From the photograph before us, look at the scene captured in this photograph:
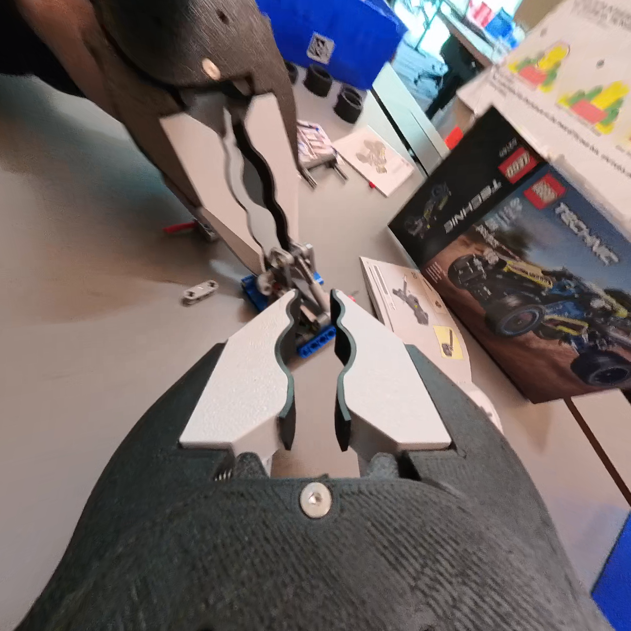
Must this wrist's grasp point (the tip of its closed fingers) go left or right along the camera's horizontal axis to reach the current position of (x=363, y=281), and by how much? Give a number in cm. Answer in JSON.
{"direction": "right", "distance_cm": 4.9}

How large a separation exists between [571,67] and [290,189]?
39.3cm

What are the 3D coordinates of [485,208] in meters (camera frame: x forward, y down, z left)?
(0.245, -0.099, -0.158)

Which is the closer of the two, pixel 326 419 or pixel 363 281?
pixel 326 419

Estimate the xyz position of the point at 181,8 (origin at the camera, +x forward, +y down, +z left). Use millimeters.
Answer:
(117, -136, 60)

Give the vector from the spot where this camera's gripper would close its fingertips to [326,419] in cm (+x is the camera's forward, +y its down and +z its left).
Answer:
(3.1, 8.7, -0.8)

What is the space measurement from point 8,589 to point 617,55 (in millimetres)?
610

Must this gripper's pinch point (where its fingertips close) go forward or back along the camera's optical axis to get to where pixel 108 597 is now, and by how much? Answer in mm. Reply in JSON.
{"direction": "back", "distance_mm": 114}

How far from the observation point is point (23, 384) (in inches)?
4.99

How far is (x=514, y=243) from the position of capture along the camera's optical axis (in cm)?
23.9

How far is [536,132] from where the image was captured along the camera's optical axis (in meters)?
0.314

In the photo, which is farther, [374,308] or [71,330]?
[374,308]

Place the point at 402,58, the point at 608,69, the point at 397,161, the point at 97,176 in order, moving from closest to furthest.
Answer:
the point at 97,176, the point at 608,69, the point at 397,161, the point at 402,58

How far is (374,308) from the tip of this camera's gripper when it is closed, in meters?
0.119

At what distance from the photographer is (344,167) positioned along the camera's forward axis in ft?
1.171

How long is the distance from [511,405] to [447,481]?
0.288 m

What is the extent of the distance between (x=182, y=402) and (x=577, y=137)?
1.474ft

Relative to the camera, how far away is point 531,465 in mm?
249

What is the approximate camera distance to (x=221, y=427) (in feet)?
0.217

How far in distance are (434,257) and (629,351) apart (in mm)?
174

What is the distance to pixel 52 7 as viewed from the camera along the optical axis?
12.2 cm

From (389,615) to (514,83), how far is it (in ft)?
1.674

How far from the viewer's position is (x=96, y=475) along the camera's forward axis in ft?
0.404

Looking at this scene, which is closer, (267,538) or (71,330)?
(267,538)

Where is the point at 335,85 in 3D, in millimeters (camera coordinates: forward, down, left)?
(475, -412, -36)

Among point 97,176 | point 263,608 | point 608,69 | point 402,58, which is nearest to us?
point 263,608

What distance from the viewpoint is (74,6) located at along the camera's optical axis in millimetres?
122
